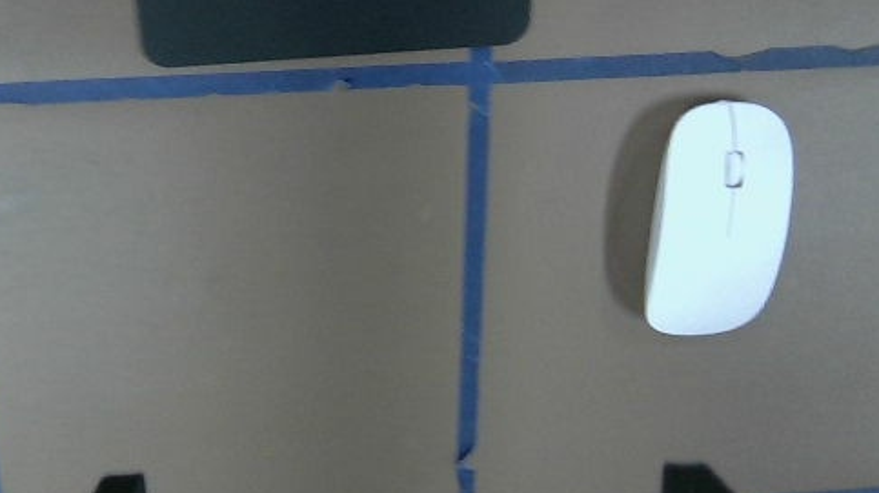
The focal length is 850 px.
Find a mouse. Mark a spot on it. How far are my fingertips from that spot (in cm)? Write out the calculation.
Where the fingertips would meet: at (399, 488), depth ≈ 16.0 cm
Mouse: at (727, 170), depth ≈ 36.6 cm
Ahead = object depth - fingertip depth = 36.6 - 16.0 = 20.6 cm
Right of the fingertips ≈ 15.7 cm
Down from the fingertips ≈ -6.4 cm
Total distance = √(ahead² + right² + down²) = √(20.6² + 15.7² + (-6.4)²) = 26.7 cm
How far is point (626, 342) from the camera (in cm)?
41.5
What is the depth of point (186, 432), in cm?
41.9
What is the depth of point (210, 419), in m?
0.417
